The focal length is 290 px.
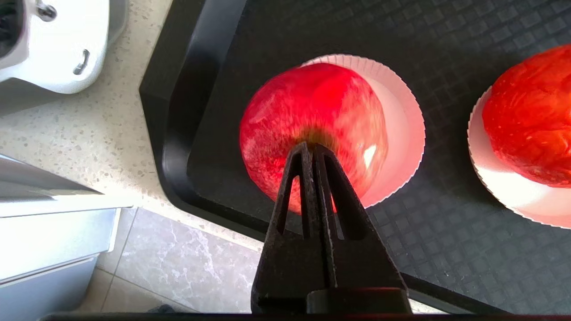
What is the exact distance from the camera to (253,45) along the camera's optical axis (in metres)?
0.23

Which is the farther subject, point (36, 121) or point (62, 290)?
point (62, 290)

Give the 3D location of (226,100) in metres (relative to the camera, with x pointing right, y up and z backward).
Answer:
(-0.049, 0.049, -0.233)

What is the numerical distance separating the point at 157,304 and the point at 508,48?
51.10 inches

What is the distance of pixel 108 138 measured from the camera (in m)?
0.24

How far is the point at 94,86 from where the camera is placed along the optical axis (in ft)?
0.82

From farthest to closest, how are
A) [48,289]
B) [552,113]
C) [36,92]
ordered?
[48,289]
[36,92]
[552,113]

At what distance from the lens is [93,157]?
0.802 feet

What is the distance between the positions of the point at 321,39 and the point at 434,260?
0.618ft

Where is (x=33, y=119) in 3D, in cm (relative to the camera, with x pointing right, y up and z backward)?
(-22.7, 3.8, -25.4)

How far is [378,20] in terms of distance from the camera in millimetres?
226

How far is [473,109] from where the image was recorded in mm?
198

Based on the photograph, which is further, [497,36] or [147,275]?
[147,275]

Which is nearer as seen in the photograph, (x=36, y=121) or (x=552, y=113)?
(x=552, y=113)

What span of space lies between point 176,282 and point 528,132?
1.21m

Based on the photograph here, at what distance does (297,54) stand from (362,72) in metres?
0.05

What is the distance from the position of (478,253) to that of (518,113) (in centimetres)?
10.1

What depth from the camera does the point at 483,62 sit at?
21.4 centimetres

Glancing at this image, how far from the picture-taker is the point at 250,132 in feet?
0.47

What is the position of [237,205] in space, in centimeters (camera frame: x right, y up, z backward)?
(-3.9, -3.4, -22.3)

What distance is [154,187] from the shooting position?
0.23 metres

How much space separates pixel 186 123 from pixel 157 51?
0.05 metres

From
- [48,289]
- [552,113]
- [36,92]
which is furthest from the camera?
[48,289]
